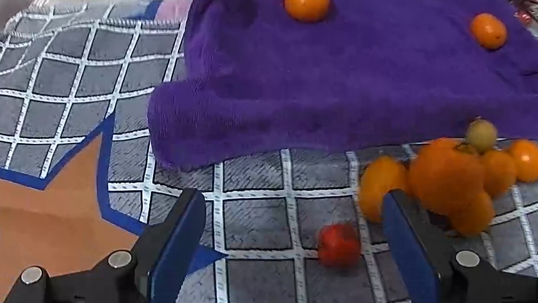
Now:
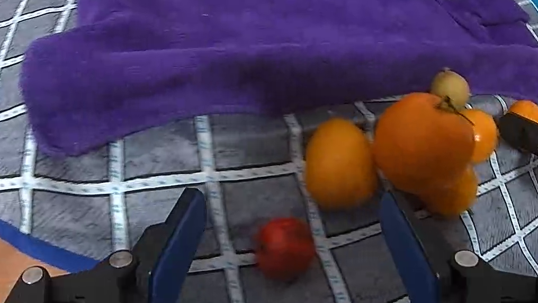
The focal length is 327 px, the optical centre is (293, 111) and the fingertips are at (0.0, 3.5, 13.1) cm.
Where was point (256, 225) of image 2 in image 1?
[319, 230]
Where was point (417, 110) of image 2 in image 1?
[440, 150]
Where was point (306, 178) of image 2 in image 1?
[360, 199]
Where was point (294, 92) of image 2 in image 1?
[355, 135]
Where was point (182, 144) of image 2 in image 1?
[270, 169]
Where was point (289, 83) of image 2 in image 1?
[352, 127]
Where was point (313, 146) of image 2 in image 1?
[366, 176]
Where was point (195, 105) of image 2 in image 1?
[281, 141]
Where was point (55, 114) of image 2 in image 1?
[176, 140]
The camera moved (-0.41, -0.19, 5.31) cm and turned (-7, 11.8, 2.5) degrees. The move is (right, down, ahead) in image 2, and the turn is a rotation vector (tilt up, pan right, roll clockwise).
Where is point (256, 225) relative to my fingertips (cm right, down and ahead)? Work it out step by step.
In image 1: (319, 230)
Lens distortion: small
With the camera's turn undone = (319, 230) rotated by (7, -11.8, -2.5) degrees = (256, 187)
Shift in y = 187 - 225 = -38 px
Pixels from centre = 187 - 111 = 76 px
Depth = (focal length * move down - pixels from centre * move ahead) / shift = (327 * (-0.19) - 76 * 5.31) / (-38) = (-62.13 - 403.56) / (-38) = -465.69 / (-38) = 12.3 cm
Right of the camera ≈ -1.5 cm
Down from the camera ≈ 4.5 cm
Offset = (right, down, depth) - fingertips = (-1.5, 4.5, 12.3) - (0.0, 3.5, 13.1) = (-1.5, 1.0, -0.8) cm
If I closed now, would that point be between the fingertips? yes
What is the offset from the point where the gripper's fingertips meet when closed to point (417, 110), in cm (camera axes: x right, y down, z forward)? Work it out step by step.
In image 1: (440, 150)
Lens distortion: too large to triangulate
Depth ≈ 11.9 cm
Right of the camera ≈ 4.8 cm
Down from the camera ≈ 0.0 cm
Offset = (right, down, depth) - fingertips = (4.8, 0.0, 11.9) - (0.0, 3.5, 13.1) = (4.8, -3.5, -1.2) cm
If I closed now, would that point be between the fingertips? no
